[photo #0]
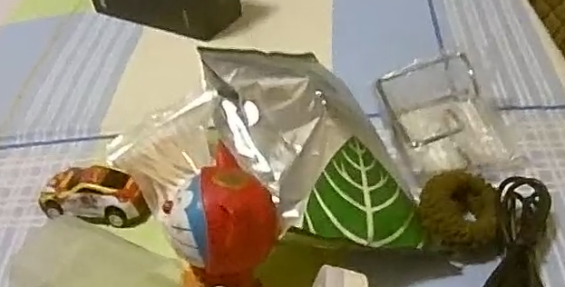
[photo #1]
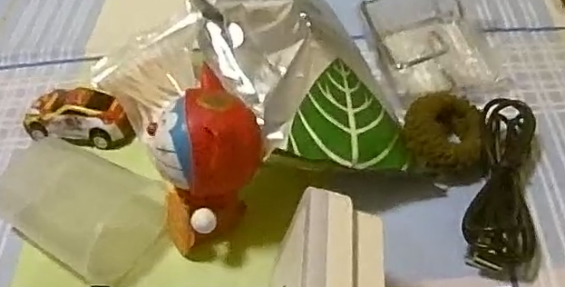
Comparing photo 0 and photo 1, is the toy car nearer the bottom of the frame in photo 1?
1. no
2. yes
1
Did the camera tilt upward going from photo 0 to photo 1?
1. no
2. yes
1
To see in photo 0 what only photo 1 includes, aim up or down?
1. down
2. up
1
